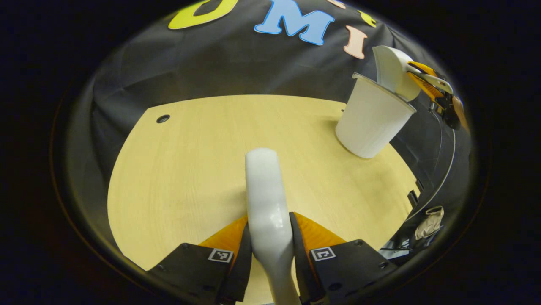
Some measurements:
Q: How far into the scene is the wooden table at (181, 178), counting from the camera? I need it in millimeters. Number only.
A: 262
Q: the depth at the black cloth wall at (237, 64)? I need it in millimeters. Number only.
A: 437
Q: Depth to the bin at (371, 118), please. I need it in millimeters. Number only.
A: 318
